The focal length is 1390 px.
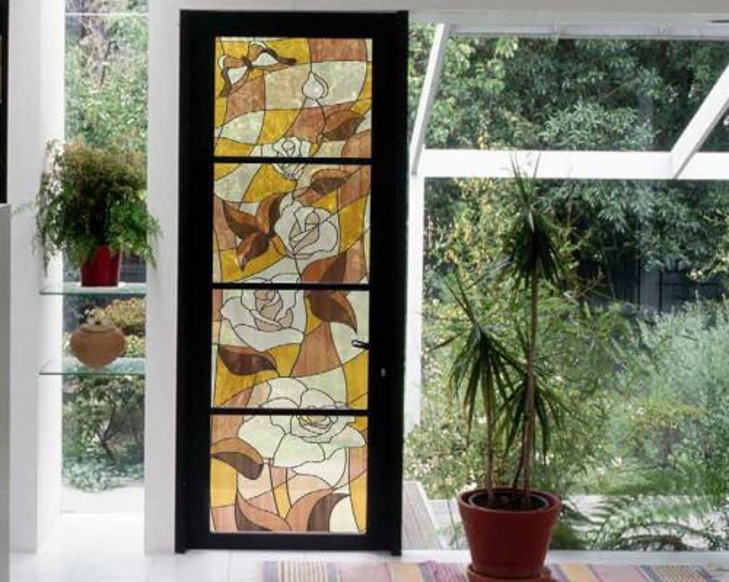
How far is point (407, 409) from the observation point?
578 cm

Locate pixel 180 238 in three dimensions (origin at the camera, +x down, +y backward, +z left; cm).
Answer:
(-21, -539, 72)

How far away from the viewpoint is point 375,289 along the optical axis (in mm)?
5473

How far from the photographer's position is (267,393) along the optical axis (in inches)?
217

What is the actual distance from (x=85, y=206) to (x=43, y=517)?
129cm

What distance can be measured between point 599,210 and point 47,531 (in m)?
2.62

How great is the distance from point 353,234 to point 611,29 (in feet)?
4.44

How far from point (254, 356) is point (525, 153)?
1.39m

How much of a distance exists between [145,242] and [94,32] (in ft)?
5.27

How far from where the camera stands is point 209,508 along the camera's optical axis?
5.54 m

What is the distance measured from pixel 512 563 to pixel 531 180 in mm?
1480

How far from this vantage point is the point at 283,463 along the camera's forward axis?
18.1ft

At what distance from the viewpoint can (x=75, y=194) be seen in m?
5.24

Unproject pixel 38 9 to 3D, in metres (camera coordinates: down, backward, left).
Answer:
(-1.09, -5.29, 1.27)

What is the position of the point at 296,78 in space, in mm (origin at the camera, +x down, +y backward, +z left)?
(-837, -5402, 266)

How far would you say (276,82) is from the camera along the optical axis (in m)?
5.40

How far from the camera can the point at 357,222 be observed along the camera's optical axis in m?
5.46

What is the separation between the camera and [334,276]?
5473mm
